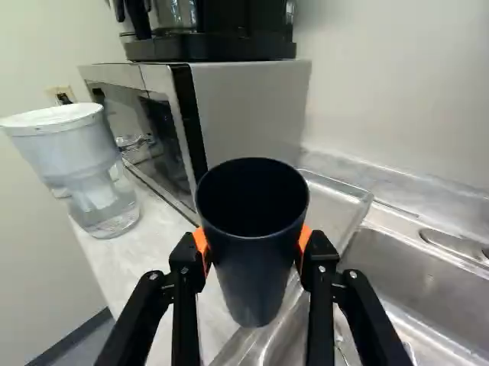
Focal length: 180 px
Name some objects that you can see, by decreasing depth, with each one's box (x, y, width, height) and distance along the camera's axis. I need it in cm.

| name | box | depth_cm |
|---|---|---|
| electrical outlet | [46, 85, 30, 20] | 54.9 |
| clear plastic tray | [299, 169, 75, 85] | 48.6 |
| stainless steel sink | [212, 205, 277, 161] | 38.4 |
| silver microwave | [79, 59, 232, 164] | 27.5 |

